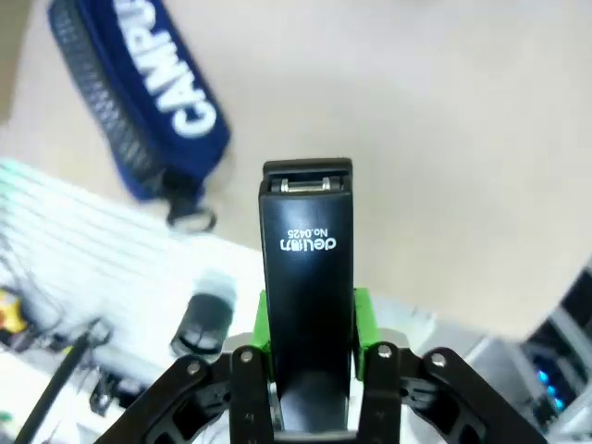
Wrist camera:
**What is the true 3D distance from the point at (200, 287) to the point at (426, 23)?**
They're about 47.1 centimeters apart.

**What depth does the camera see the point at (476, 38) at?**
Close to 23.0 centimeters.

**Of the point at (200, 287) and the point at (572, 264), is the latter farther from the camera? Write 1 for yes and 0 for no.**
0

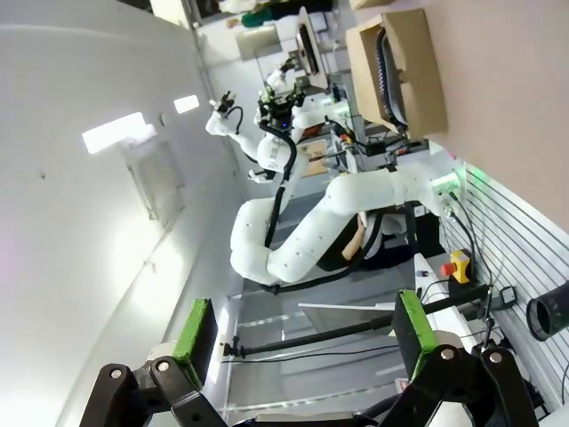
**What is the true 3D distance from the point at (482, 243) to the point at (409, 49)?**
They're about 57.2 centimeters apart.

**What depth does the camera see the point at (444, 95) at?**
Close to 52.5 centimeters.

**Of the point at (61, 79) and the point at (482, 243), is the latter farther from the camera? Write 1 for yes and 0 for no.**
0

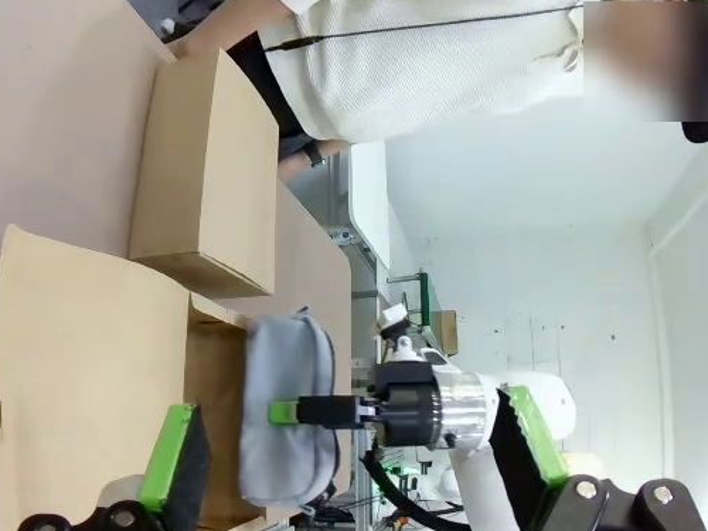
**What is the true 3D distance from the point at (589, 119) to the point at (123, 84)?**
They're about 302.8 centimeters apart.

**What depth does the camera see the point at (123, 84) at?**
Close to 48.2 centimeters.

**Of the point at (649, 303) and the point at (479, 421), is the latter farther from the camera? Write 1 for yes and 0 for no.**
0

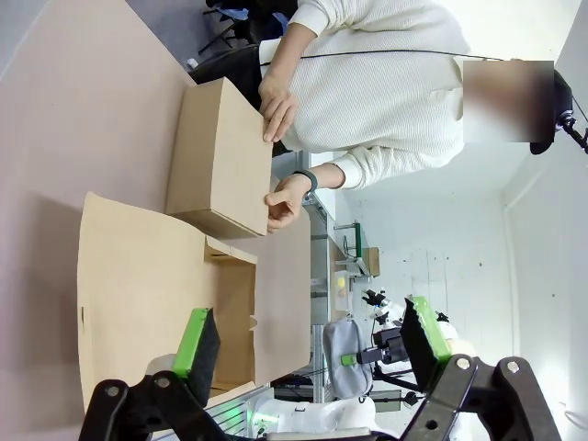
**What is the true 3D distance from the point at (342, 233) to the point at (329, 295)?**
They're about 65.0 centimeters apart.

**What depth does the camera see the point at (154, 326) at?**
Close to 32.9 centimeters.

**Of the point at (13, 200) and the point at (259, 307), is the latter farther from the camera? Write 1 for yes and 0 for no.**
1

